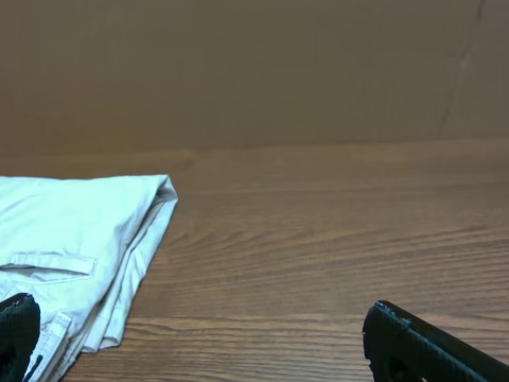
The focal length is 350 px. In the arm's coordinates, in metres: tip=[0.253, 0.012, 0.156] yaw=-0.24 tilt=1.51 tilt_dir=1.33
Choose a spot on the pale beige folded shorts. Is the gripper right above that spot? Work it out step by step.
Pale beige folded shorts: at (23, 233)
Where the gripper would land: below the image
Gap right in the image: about -0.191 m
Gap up in the image: about 0.216 m
Image right, in the arm's axes = (cos(yaw), sin(yaw)) = (cos(-0.24), sin(-0.24)) = (0.971, -0.238)
Image up, in the arm's axes = (-sin(yaw), cos(yaw)) = (0.238, 0.971)
Move = gap right * image right + gap up * image up = -0.191 * (0.971, -0.238) + 0.216 * (0.238, 0.971) = (-0.134, 0.255) m
New position = tip + move = (0.253, 0.012) + (-0.134, 0.255) = (0.119, 0.267) m
Distance to move = sqrt((-0.134)^2 + 0.255^2) = 0.288 m
Lined up (within 0.02 m)? 0.288 >= 0.02, so no
